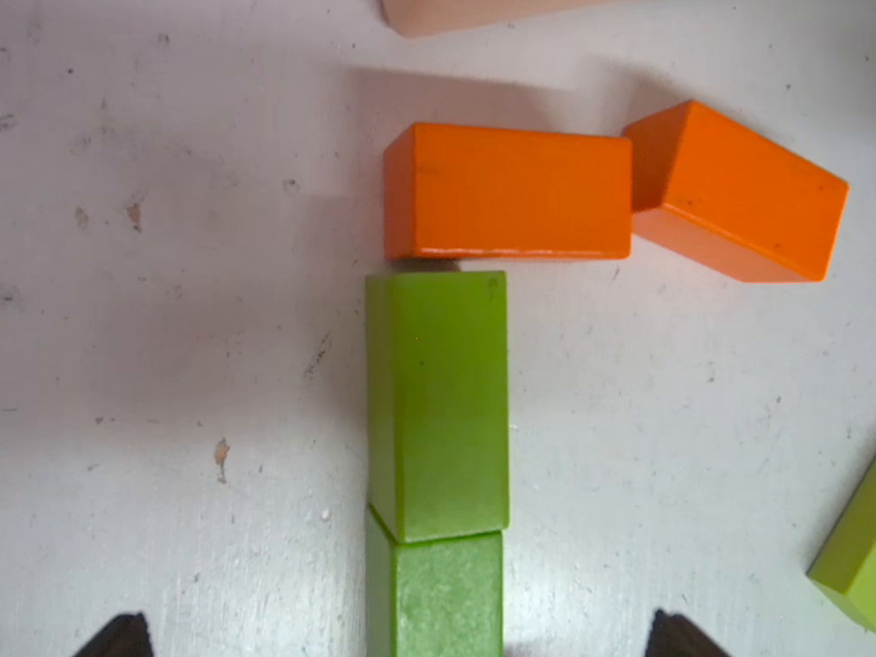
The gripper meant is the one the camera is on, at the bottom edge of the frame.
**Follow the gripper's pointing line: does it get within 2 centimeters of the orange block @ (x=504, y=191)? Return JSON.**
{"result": false}

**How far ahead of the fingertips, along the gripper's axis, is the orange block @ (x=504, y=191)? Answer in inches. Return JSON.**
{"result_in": 3.1}

